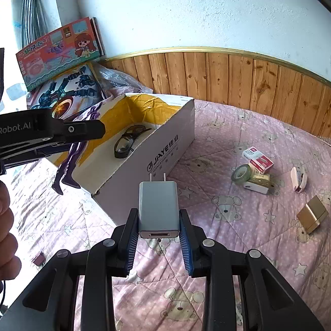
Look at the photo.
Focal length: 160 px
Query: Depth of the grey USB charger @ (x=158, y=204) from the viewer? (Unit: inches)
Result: 4.4 inches
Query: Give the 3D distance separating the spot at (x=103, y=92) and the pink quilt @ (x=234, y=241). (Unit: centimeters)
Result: 80.6 centimeters
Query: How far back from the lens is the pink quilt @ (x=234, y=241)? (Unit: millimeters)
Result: 219 millimeters
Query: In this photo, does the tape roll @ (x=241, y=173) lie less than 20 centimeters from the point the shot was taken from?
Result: no
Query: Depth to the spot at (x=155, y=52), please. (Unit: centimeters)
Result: 55.9 centimeters
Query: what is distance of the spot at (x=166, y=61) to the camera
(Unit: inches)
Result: 22.5 inches
